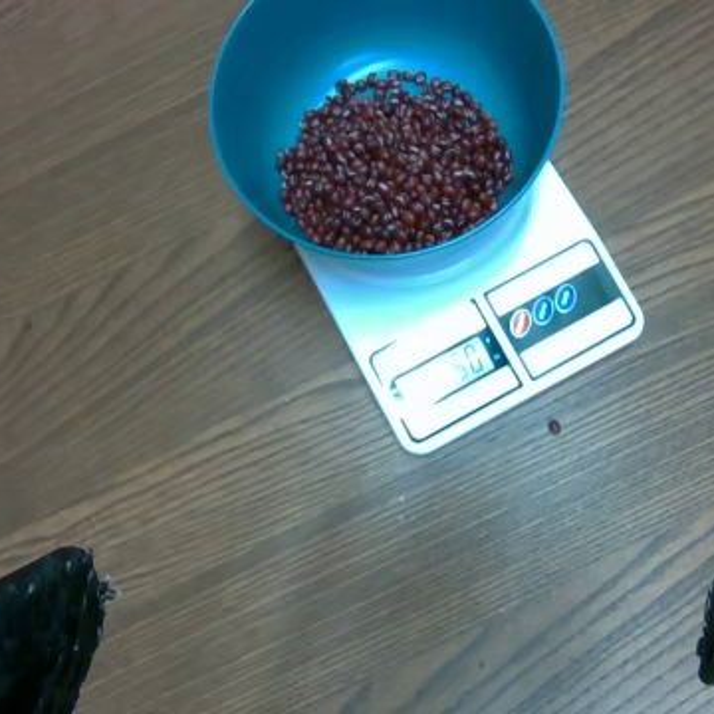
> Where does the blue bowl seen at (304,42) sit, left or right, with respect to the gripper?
left
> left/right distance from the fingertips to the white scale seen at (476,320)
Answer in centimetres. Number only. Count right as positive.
3.4
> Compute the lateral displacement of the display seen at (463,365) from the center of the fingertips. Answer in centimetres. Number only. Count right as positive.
2.6
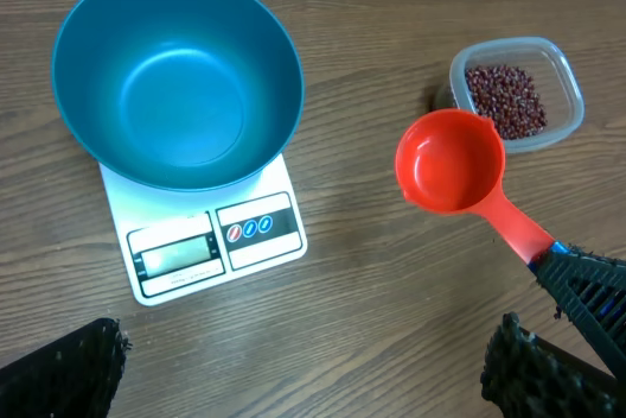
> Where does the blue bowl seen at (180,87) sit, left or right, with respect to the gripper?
left
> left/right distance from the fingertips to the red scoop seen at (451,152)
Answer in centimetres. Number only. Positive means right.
9.2
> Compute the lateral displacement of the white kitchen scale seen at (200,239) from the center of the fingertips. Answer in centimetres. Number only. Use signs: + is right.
-9.4
